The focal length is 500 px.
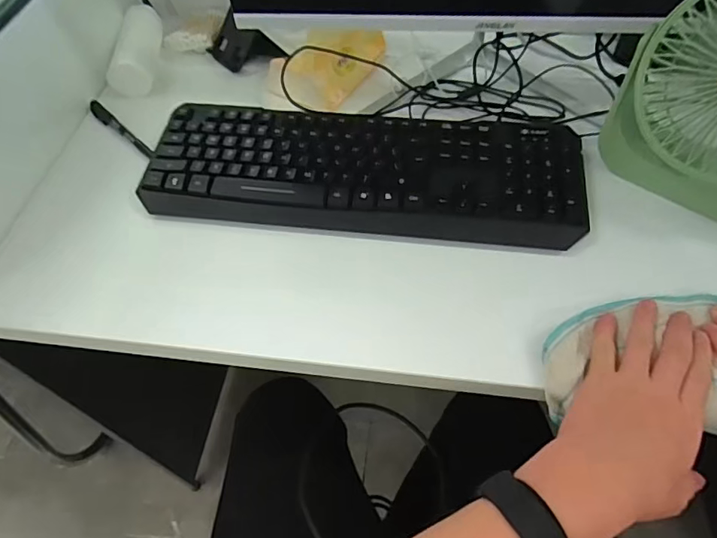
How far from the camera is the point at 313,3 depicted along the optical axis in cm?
67.0

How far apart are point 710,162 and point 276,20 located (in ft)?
1.496

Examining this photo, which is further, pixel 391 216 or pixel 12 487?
pixel 12 487

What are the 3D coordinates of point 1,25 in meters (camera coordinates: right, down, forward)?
(-0.337, -0.229, 0.471)

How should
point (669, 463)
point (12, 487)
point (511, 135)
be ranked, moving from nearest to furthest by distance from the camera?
1. point (669, 463)
2. point (511, 135)
3. point (12, 487)

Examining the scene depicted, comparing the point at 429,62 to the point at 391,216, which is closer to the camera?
the point at 391,216

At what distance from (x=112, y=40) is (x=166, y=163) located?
9.30 inches

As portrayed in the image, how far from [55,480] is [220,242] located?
2.922 feet

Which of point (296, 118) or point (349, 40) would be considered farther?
point (349, 40)

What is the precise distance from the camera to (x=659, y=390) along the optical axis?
35.6 centimetres

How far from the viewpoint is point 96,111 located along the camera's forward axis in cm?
58.4

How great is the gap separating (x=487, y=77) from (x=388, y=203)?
22.6 centimetres

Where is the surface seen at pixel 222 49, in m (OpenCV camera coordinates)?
(-0.173, -0.279, 0.635)

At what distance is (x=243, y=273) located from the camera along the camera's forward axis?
0.493 m

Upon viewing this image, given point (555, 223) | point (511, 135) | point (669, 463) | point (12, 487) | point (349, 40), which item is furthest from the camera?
point (12, 487)

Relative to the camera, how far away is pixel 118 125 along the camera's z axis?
0.567m

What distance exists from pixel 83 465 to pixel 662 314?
112.3cm

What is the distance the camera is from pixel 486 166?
49.1 centimetres

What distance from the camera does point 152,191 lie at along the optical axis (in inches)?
19.57

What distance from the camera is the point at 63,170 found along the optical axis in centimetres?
53.4

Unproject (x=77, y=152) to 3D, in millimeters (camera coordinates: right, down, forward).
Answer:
(-311, -129, 551)

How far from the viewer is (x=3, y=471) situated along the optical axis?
1.028m

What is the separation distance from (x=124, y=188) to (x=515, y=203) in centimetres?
39.0
